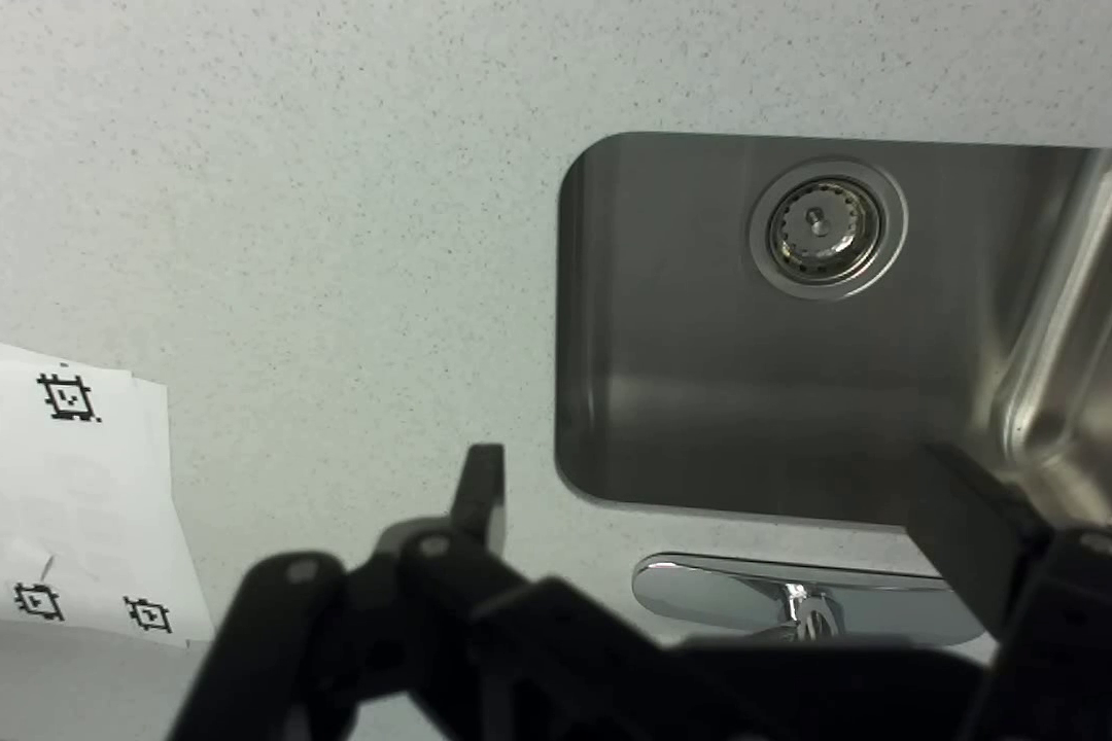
Operator: To pick up the round drain located at (827, 227), how wide is it across? No need to be exact.
Robot: 12 centimetres
Operator: If I'm looking through this camera, how far away is the round drain located at (827, 227)? No need to be exact.
Robot: 59 centimetres
